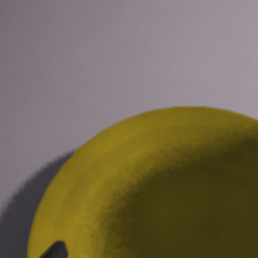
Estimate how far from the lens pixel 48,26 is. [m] 0.33 metres
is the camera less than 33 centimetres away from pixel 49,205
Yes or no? yes
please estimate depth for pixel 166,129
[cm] 23 centimetres
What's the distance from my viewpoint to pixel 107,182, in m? 0.22 metres
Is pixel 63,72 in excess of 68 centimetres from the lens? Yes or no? no
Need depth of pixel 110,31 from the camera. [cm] 31 centimetres
